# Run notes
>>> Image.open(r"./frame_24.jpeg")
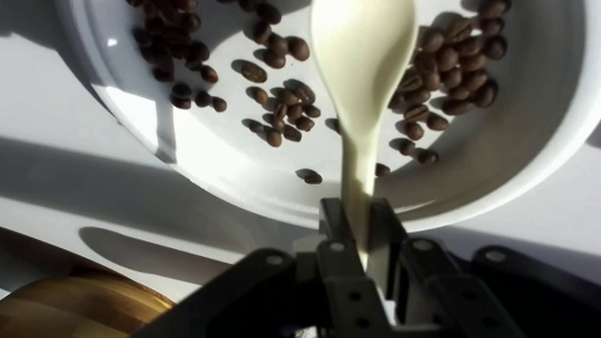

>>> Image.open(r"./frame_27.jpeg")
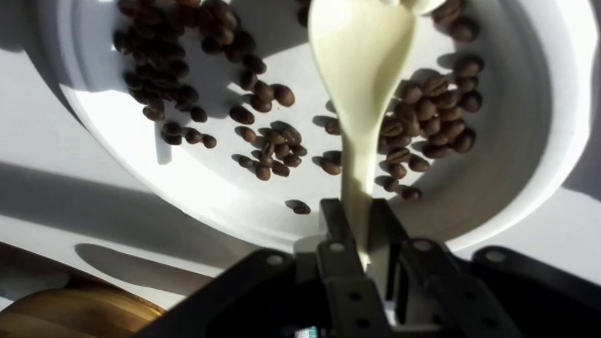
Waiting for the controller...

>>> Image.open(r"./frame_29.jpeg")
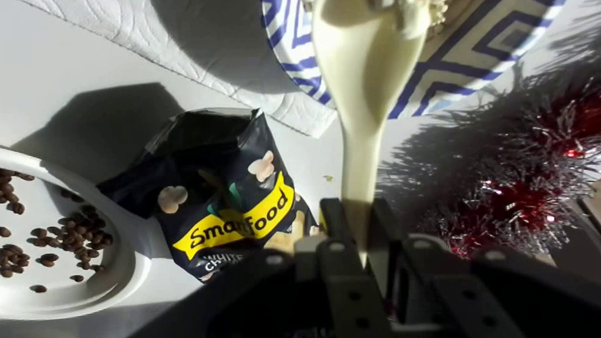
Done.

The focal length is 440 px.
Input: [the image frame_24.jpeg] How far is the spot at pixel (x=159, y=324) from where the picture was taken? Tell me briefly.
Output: Estimated at 0.094 metres.
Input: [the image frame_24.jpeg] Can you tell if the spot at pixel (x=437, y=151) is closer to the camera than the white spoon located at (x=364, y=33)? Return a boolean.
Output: False
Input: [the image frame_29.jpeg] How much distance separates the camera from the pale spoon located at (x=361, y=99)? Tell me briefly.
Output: Estimated at 0.150 metres.
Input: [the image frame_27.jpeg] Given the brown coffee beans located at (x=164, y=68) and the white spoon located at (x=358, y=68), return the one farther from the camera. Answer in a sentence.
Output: The brown coffee beans lie farther out.
